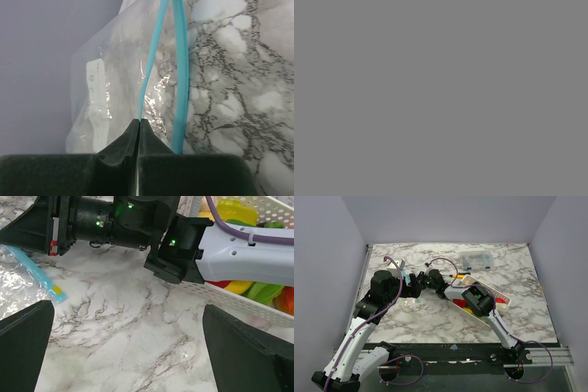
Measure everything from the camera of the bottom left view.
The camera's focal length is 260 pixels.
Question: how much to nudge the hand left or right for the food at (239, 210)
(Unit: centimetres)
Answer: 19.7 cm right

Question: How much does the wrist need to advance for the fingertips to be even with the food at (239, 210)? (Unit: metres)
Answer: roughly 0.323 m

